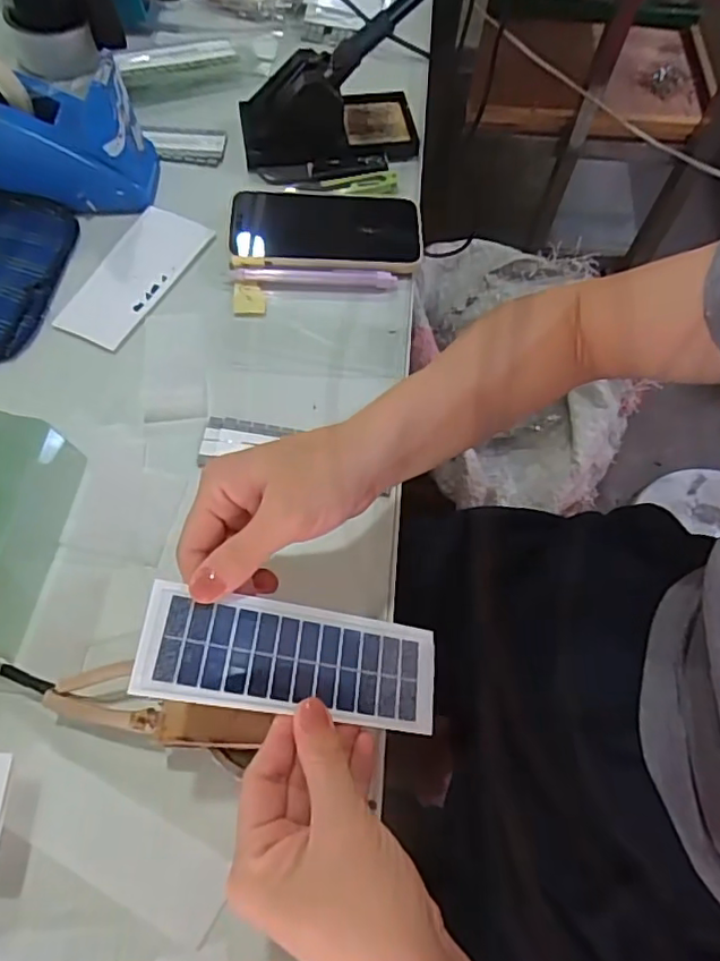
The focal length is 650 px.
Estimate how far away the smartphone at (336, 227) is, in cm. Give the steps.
Opposite edges: (229, 227), (419, 236)
Actual span across the view ≈ 16.1 cm
Span in the image = √((419 − 229)² + (236 − 227)²) = 190 px
Distance from the camera = focal length × actual span ÷ span in the image = 650 × 16.1 ÷ 190 = 55.1 cm
